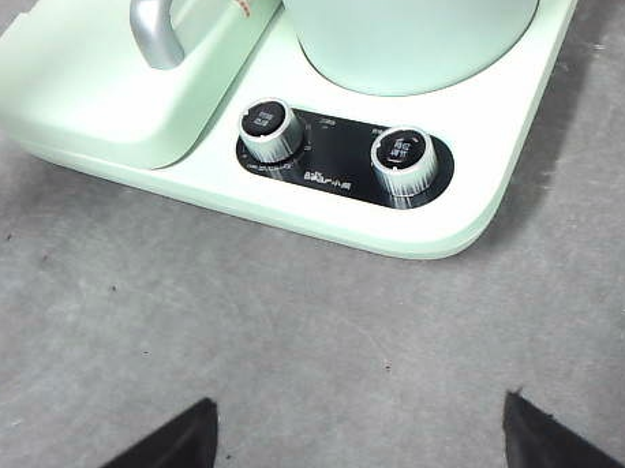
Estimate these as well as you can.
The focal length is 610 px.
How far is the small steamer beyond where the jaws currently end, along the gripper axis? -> Projected onto the approach axis, the distance from the fingertips to the small steamer comes to 235 millimetres.
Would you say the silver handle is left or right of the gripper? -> In the photo, the silver handle is found to the left of the gripper.
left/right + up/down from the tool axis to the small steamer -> You point straight at the small steamer after moving 22 millimetres right and 77 millimetres up.
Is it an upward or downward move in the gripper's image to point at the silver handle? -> The gripper, to aim squarely at the silver handle, must move in the image up.
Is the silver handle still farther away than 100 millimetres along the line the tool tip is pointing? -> yes
